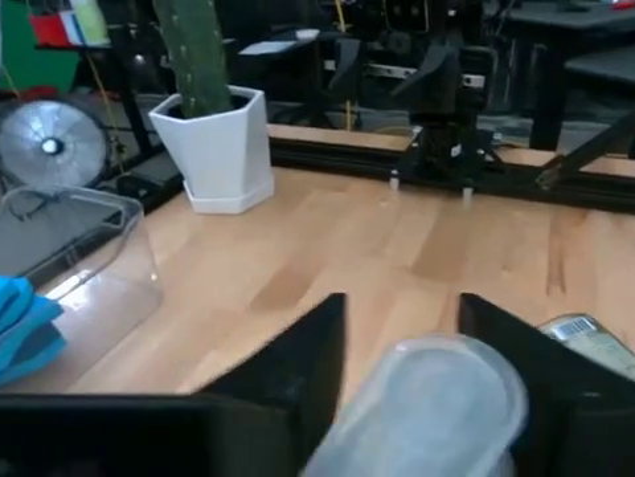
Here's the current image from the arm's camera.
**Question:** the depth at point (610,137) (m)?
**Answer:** Around 0.513 m.

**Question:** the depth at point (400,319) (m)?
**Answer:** Around 0.422 m.

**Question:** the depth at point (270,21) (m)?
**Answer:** Around 2.877 m.

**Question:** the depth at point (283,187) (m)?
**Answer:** Around 0.695 m.

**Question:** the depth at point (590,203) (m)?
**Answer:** Around 0.555 m.

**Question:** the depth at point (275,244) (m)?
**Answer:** Around 0.560 m.

